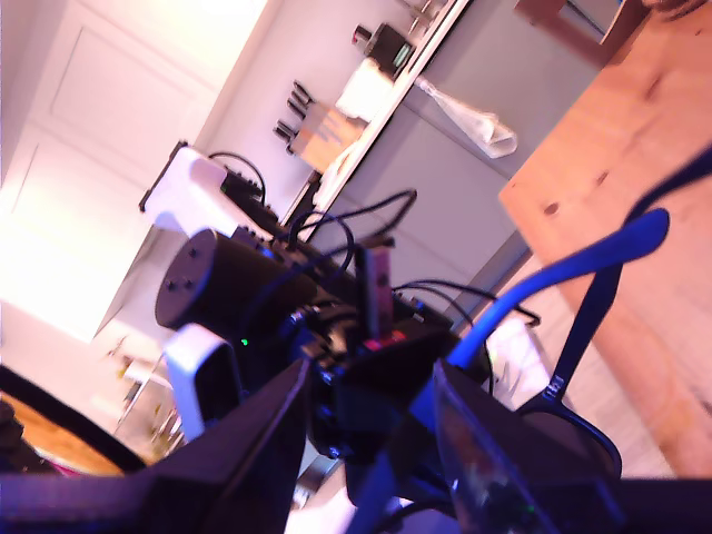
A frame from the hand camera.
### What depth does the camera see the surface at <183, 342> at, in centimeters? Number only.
24.9

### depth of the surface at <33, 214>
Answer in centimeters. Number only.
254.4

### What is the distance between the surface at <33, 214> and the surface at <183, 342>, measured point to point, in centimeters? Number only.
279.9

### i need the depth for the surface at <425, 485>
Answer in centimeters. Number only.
21.8

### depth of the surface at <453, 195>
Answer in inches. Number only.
86.5

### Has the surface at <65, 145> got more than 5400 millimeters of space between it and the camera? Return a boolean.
False

